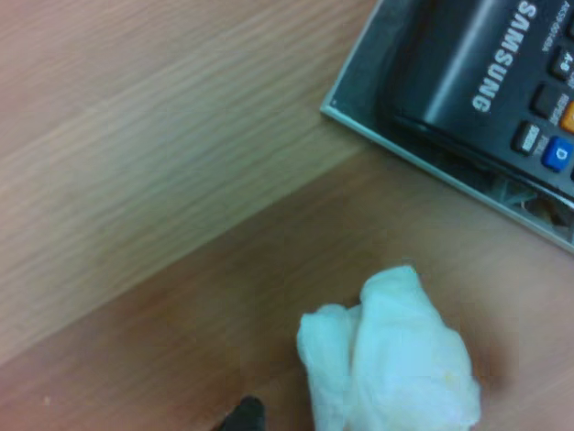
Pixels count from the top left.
1. The remote at (504,77) is how far from the camera? In mm, please. Number only.
126
2. For this image, determine the depth of pixel (496,243). In mm, please. Number only.
148
3. Is pixel (527,82) farther from the camera than pixel (402,249)?
no
4. How far away from the viewer does pixel (46,188) sit? In mm, please. Number only.
136
5. What's the straight distance from the remote at (504,77) over to pixel (496,243)? In mm, please. Number only.
45
